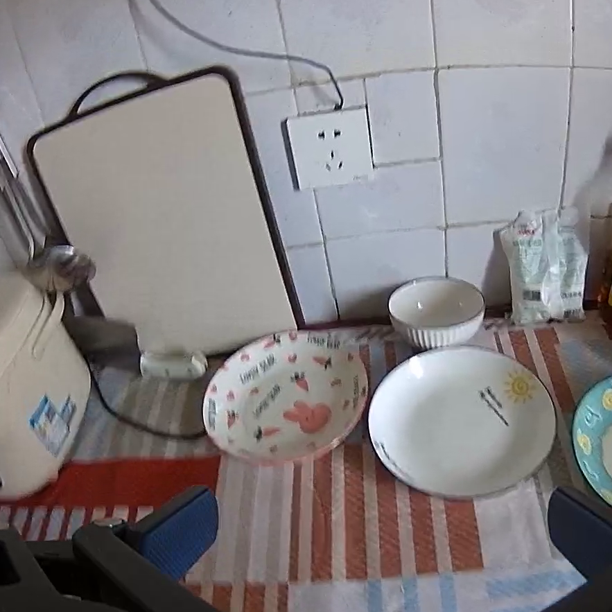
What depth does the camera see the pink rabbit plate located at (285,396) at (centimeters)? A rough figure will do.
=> Roughly 63 cm from the viewpoint.
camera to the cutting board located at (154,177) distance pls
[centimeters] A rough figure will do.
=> I'd say 52 cm.
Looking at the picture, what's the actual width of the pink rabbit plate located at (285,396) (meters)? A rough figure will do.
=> It measures about 0.20 m.
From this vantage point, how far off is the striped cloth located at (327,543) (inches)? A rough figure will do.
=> 20 in.
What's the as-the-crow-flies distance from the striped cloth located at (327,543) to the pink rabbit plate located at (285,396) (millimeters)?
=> Best guess: 203 mm.
